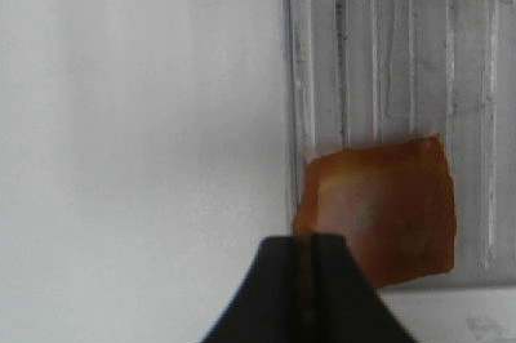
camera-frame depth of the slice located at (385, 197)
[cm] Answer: About 18.8 centimetres from the camera.
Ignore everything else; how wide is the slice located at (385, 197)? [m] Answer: Approximately 0.048 metres.
